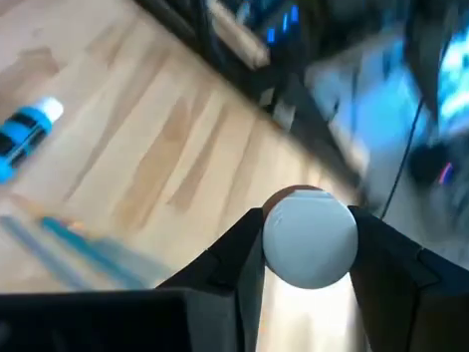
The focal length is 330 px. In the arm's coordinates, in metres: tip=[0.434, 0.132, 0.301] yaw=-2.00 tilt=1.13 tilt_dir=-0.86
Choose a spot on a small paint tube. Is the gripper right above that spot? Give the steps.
Small paint tube: pixel (309, 238)
Going straight down, the gripper lands at: (72, 328)
Gap right in the picture ≈ -0.011 m (measured in the arm's xy plane; from this camera angle, the point appears right of the landing spot)
Gap up in the picture ≈ -0.010 m (measured in the arm's xy plane; from this camera angle, the point appears above the landing spot)
Picture right, in the arm's axes = (cos(yaw), sin(yaw)) = (cos(-2.00), sin(-2.00)) = (-0.416, -0.909)
Picture up, in the arm's axes = (-sin(yaw), cos(yaw)) = (0.909, -0.416)
Move = gap right × picture right + gap up × picture up = -0.011 × (-0.416, -0.909) + (-0.010) × (0.909, -0.416) = (-0.005, 0.014) m
Goal = tip + move = (0.434, 0.132) + (-0.005, 0.014) = (0.429, 0.146) m
Length of the move = √((-0.005)² + 0.014²) = 0.015 m
Lined up (within 0.02 m)? 0.015 < 0.02, so yes
